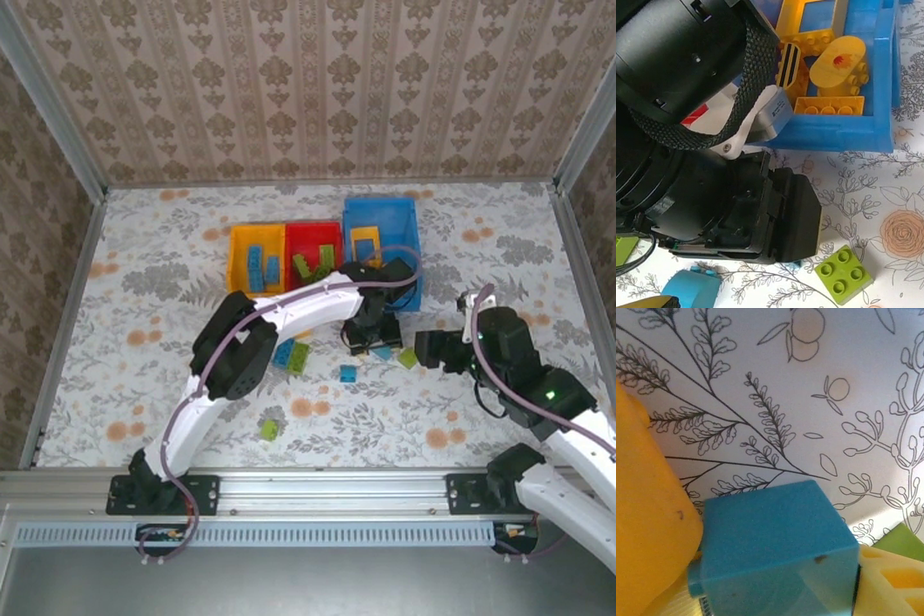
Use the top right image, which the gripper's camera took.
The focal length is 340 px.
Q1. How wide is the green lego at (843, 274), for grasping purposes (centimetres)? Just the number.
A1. 3.1

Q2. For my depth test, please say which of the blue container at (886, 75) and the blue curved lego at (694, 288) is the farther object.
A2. blue curved lego

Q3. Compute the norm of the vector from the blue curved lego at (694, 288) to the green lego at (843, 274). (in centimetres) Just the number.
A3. 11.9

